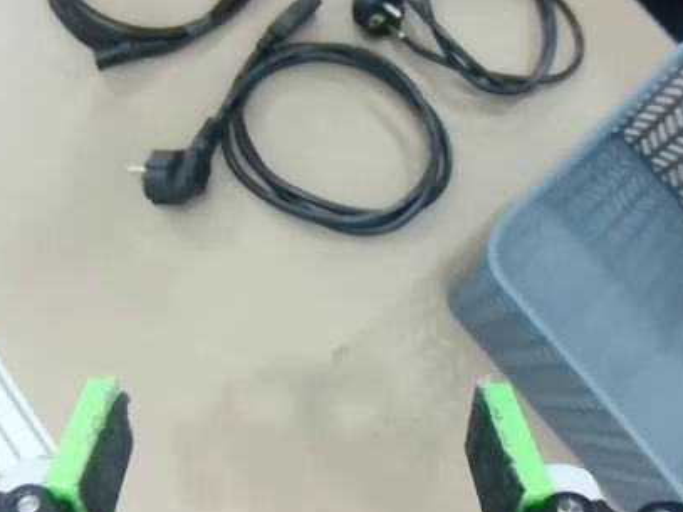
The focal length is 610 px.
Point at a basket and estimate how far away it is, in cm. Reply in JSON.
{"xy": [670, 297], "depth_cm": 42.4}
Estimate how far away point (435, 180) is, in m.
0.414
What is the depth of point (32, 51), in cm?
42.7
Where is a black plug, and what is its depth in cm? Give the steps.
Position in the image: (175, 175)
Edge pixels: (144, 192), (214, 152)
Size in pixels = √((214 - 144)² + (192 - 152)²) = 81 px
Physical size ≈ 5.3 cm
Distance from the camera = focal length × physical size / size in pixels = 610 × 5.3 / 81 = 39.9 cm
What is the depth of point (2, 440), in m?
0.352
